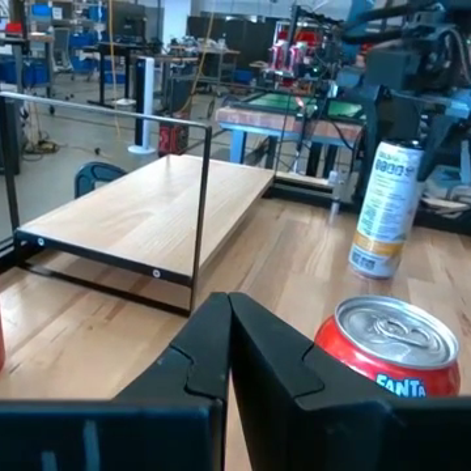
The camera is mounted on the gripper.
Work out how much the end effector should move sideways and vertically to point at the orange Fanta can. Use m. Leave out the unit. Count right and down as positive.
0.074, 0.051
Depth to the orange Fanta can, please. Use m. Leave out the unit.
0.184
